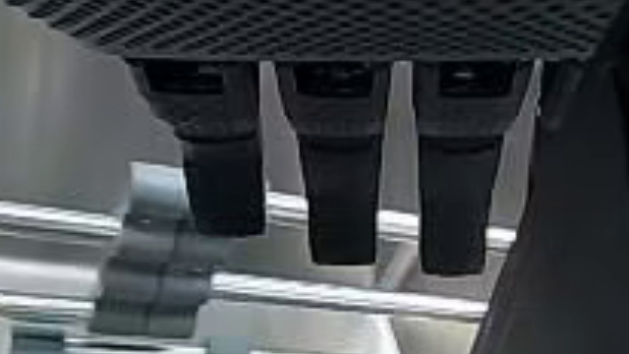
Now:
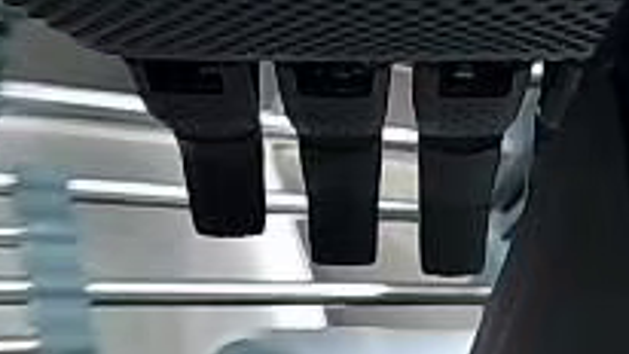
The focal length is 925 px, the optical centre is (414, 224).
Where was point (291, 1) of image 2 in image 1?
on the gripper
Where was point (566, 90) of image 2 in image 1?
on the gripper
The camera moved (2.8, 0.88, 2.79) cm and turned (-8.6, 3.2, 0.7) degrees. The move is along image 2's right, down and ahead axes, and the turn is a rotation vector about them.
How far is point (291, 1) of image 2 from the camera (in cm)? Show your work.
In image 1: it moves with the camera, so can't triangulate
Depth by eye: about 8.1 cm
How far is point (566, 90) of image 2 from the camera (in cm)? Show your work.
In image 1: it moves with the camera, so can't triangulate
Depth by eye: about 13.0 cm
